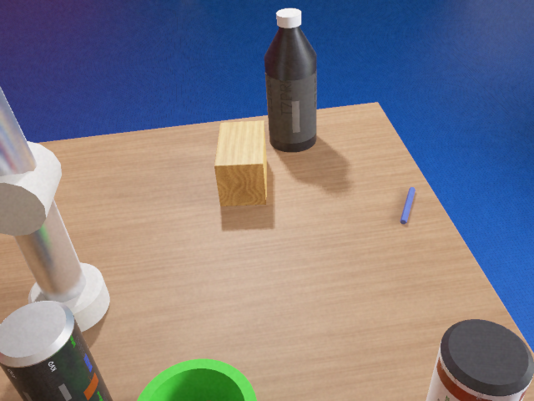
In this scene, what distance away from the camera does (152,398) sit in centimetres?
39.8

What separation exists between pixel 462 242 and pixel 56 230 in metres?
0.413

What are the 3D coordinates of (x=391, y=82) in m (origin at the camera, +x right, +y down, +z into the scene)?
(0.525, -0.497, 2.193)

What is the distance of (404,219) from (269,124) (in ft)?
0.769

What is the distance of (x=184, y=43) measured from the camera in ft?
8.710

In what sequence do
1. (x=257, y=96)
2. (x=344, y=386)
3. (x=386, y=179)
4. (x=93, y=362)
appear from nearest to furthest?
(x=93, y=362) → (x=344, y=386) → (x=386, y=179) → (x=257, y=96)

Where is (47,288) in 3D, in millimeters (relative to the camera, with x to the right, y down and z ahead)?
(-201, 81, 478)

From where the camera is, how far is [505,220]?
1.498 m

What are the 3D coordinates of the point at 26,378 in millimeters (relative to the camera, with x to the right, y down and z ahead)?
(-155, 115, 335)

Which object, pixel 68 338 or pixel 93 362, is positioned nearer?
pixel 68 338

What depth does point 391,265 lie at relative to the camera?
0.550 metres

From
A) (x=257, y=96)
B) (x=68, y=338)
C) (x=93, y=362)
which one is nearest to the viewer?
(x=68, y=338)

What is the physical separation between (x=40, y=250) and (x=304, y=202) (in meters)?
0.310

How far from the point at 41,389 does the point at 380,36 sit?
8.260 ft

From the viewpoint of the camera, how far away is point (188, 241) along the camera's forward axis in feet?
1.956

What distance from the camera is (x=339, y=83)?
2216mm

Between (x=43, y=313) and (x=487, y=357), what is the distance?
286 millimetres

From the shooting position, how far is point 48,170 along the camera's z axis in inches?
16.93

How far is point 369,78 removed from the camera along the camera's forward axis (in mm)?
2235

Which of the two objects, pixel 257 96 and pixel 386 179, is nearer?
pixel 386 179

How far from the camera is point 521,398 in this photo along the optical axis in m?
0.304

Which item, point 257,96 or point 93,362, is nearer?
point 93,362

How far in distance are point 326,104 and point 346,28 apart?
787 mm
